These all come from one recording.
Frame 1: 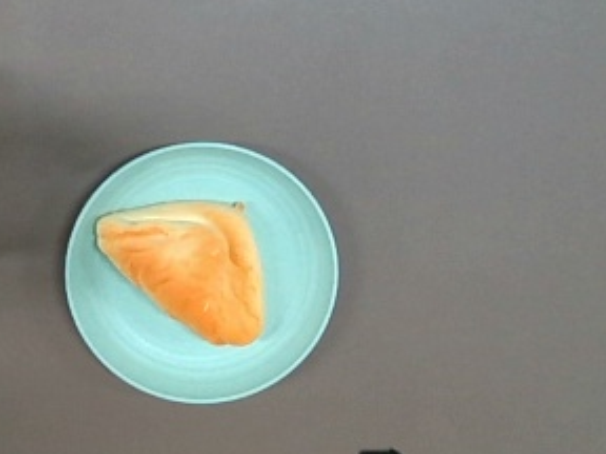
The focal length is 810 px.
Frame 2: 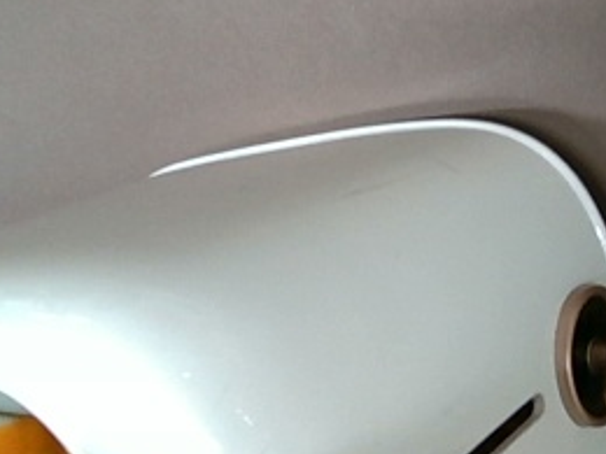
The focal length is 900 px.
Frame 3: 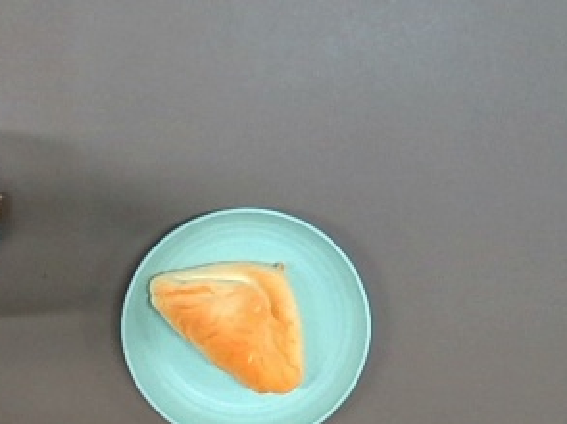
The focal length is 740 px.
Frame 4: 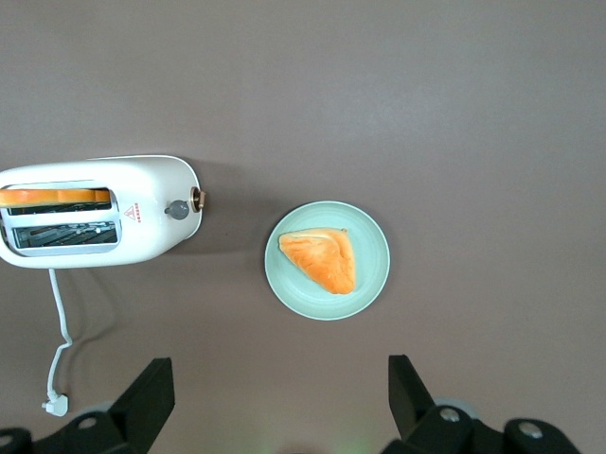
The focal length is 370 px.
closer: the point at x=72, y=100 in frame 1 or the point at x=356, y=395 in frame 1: point at x=72, y=100 in frame 1
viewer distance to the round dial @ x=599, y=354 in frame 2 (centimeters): 23.6
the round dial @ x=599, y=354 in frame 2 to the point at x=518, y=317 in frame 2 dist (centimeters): 3.5
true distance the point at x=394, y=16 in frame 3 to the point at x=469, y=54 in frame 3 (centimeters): 6.7
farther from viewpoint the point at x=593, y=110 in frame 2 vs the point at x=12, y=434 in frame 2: point at x=593, y=110 in frame 2
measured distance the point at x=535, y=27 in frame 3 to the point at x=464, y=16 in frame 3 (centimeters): 5.7
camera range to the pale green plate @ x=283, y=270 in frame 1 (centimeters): 61.9
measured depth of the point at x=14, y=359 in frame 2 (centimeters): 19.6
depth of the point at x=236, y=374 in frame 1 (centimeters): 62.9
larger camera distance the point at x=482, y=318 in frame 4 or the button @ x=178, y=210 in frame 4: point at x=482, y=318 in frame 4
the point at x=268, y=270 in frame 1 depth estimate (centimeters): 61.7
